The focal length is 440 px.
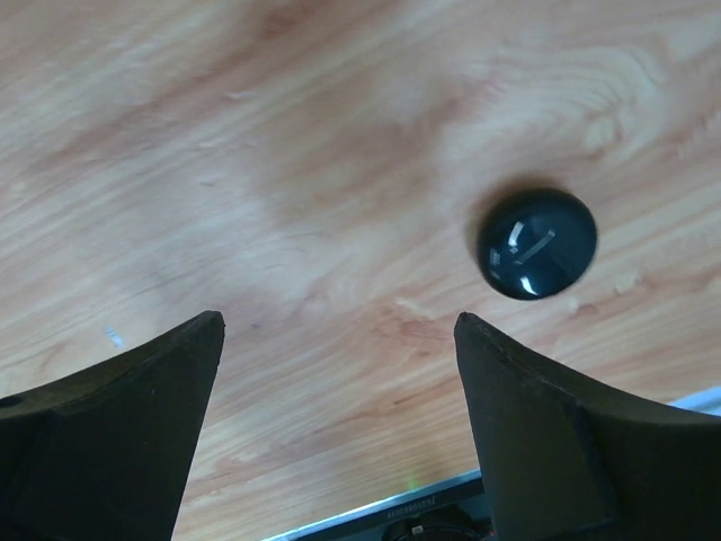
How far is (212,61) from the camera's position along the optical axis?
16.0 centimetres

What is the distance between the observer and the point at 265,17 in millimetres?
153

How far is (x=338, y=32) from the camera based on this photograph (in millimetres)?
156

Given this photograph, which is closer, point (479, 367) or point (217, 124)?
point (479, 367)

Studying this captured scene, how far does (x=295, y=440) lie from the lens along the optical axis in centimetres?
25.1

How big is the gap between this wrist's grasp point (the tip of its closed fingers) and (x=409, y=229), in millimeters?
63

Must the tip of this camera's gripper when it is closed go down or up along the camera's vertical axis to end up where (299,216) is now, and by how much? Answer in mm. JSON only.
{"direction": "up", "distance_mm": 41}

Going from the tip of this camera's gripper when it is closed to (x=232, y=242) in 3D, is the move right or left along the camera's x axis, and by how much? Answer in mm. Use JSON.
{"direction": "left", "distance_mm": 49}

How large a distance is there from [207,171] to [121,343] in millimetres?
104

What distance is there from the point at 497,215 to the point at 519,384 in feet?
0.312

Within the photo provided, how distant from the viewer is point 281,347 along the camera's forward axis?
8.67 inches

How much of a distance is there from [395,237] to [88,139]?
5.15 inches

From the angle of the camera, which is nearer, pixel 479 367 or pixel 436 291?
pixel 479 367

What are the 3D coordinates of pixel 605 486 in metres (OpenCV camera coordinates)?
(0.036, 0.032, 0.063)

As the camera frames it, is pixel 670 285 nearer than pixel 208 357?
No

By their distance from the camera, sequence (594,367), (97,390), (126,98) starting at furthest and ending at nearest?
(594,367)
(126,98)
(97,390)

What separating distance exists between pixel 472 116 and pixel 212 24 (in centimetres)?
10.1

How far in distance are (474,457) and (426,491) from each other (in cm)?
4.3

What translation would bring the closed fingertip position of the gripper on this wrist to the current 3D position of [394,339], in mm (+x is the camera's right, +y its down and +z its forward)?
(25, 16, 69)

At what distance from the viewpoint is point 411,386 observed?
0.765 feet

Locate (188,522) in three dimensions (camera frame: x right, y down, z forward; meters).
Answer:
(-0.111, 0.168, 0.286)

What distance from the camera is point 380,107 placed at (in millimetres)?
168

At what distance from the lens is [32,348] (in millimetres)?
219

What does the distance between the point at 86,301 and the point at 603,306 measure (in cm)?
24.8

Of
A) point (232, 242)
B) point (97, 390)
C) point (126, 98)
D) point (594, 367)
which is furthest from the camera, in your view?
point (594, 367)

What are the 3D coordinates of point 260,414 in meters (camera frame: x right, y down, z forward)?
(-0.053, 0.081, 0.241)

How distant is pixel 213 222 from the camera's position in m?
0.189
